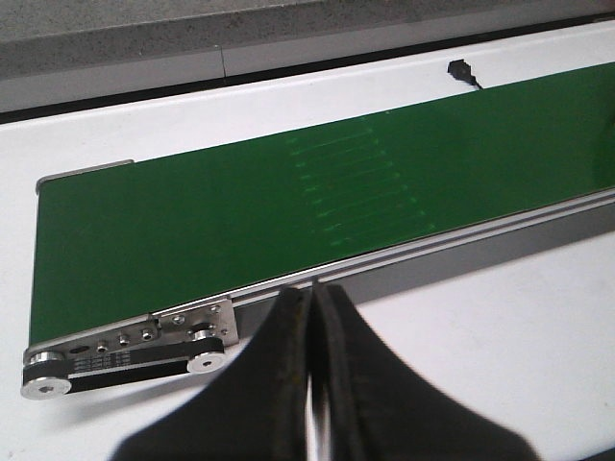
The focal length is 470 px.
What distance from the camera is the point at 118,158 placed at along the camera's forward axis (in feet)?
1.662

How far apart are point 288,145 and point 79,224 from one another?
182mm

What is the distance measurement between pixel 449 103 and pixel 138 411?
37.6cm

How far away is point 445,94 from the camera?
22.68 inches

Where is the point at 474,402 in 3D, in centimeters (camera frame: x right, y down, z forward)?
(11.9, 13.9, 34.2)

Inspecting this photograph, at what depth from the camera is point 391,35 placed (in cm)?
61.5

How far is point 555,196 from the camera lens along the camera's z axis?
37.9cm

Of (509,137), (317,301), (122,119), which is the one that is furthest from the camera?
(122,119)

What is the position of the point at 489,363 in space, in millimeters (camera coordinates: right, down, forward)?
(138, 117, 361)

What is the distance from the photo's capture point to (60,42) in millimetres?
498

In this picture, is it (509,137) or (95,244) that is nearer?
(95,244)

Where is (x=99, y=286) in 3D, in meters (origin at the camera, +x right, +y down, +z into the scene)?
(-0.145, 0.054, 0.328)

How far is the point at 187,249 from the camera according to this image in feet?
1.144

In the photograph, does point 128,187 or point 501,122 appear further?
point 501,122

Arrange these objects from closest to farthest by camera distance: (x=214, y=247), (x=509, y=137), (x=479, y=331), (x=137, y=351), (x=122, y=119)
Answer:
(x=137, y=351), (x=214, y=247), (x=479, y=331), (x=509, y=137), (x=122, y=119)

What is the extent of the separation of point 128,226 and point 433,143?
0.875 feet

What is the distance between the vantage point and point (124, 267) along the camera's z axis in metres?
0.338

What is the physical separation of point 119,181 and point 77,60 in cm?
21.1

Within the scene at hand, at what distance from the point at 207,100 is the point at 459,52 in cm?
34.1

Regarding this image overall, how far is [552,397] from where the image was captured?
13.56 inches

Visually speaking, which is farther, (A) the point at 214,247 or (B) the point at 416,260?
(B) the point at 416,260

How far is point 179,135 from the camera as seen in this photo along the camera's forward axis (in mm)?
532

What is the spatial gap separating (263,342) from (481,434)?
0.043 m
